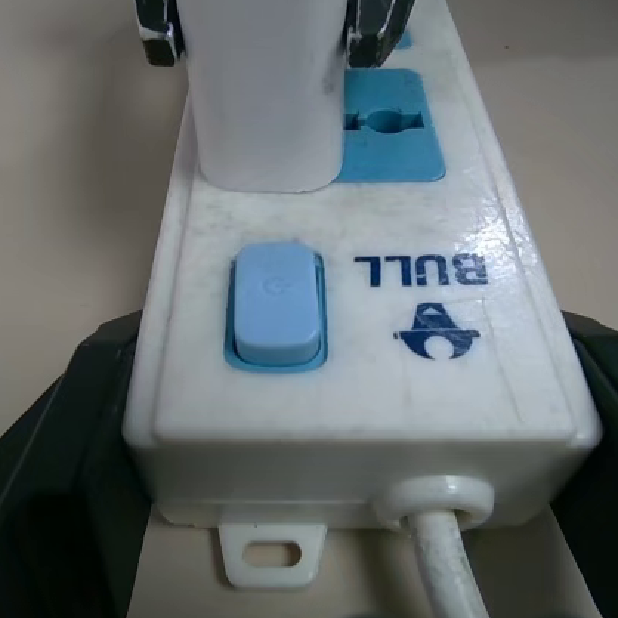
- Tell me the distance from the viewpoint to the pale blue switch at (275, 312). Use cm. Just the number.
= 7.4
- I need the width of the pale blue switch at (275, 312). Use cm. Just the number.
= 1.1
